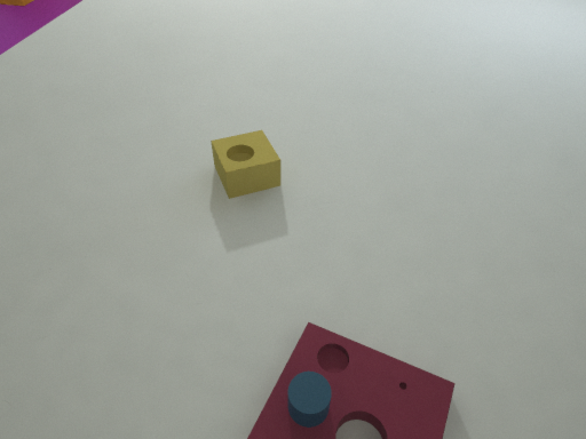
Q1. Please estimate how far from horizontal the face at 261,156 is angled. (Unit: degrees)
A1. 0

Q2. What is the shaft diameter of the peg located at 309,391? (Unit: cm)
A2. 3

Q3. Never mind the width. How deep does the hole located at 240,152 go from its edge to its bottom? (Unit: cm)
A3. 1

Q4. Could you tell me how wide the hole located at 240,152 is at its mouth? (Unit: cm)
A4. 3

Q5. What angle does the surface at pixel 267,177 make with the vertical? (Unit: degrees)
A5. 0

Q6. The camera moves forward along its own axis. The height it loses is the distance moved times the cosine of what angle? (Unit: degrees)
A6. 45

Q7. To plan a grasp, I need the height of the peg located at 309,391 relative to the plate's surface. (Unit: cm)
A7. 2

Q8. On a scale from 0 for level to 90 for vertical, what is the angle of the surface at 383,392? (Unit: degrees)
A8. 0

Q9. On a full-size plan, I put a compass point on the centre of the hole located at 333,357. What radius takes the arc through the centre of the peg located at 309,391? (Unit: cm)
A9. 4

